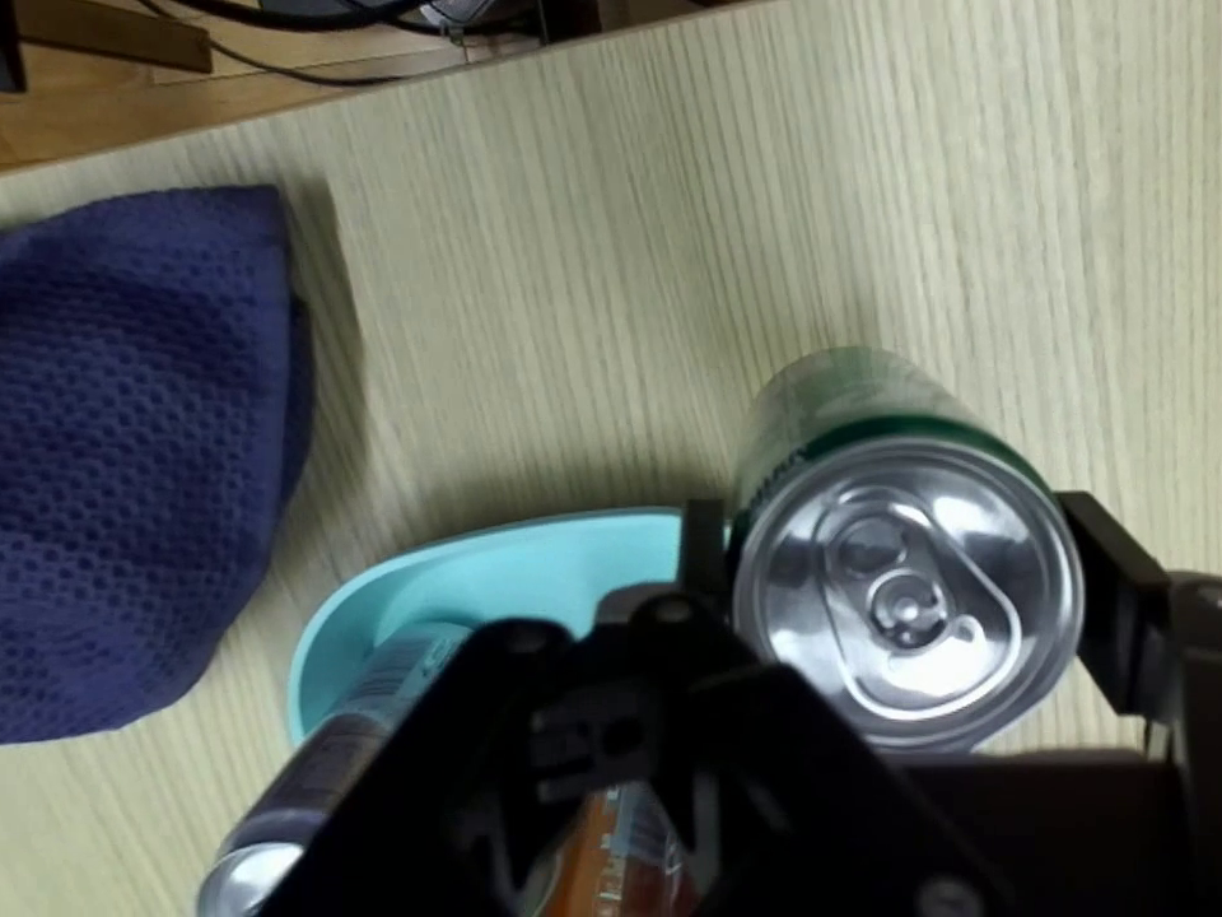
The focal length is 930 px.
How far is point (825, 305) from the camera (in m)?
0.292
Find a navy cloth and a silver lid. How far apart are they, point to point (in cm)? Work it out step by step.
Navy cloth: pixel (106, 371), depth ≈ 25.0 cm
Silver lid: pixel (909, 571), depth ≈ 14.7 cm
Gap across the image ≈ 19.7 cm
Depth gap = 25.0 - 14.7 = 10.3 cm
Straight-line distance = sqrt(gap across the image^2 + depth gap^2) = sqrt(19.7^2 + 10.3^2) = 22.2 cm
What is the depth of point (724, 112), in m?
0.274
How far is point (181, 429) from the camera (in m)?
0.261
